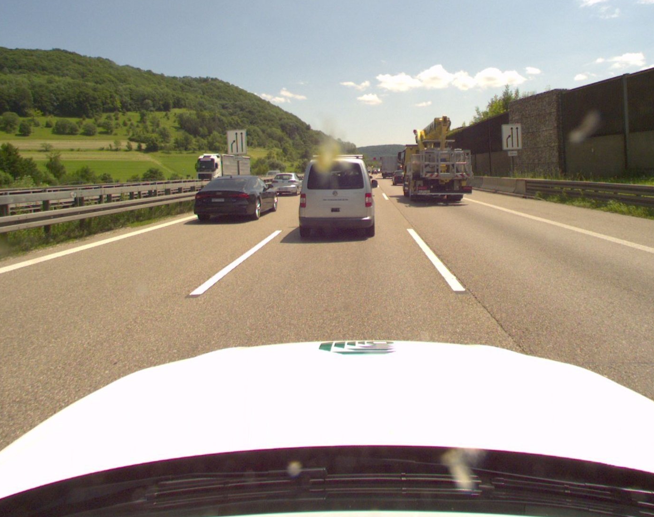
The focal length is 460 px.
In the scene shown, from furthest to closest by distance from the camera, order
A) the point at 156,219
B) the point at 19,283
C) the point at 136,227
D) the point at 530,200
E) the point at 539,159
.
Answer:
the point at 539,159 → the point at 530,200 → the point at 156,219 → the point at 136,227 → the point at 19,283

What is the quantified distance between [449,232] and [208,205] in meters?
7.01

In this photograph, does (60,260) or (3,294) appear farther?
(60,260)

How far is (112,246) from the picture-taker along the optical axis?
32.7 ft

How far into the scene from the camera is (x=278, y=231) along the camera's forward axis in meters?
11.6

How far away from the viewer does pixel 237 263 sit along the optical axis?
25.5 ft

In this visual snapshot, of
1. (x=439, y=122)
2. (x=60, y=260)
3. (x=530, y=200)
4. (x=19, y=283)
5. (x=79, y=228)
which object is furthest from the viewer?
(x=530, y=200)

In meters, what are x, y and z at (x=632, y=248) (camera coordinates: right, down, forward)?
(5.58, -0.19, 8.20)

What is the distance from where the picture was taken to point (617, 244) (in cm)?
858

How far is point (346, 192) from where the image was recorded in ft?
31.8

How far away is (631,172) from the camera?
2072 cm

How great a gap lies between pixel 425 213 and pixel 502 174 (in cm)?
1801

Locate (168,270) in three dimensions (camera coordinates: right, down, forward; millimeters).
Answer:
(-2445, 136, 7424)

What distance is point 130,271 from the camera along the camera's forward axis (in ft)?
24.4

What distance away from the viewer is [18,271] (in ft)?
25.2

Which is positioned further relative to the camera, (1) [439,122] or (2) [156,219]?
(1) [439,122]

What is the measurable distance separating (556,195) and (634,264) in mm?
13979

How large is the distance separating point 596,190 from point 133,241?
15597 millimetres

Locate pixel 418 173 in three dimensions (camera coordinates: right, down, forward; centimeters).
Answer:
(415, -381, 2018)

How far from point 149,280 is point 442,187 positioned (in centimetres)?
1625

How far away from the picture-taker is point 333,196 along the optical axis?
9.70 metres

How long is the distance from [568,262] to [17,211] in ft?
38.9
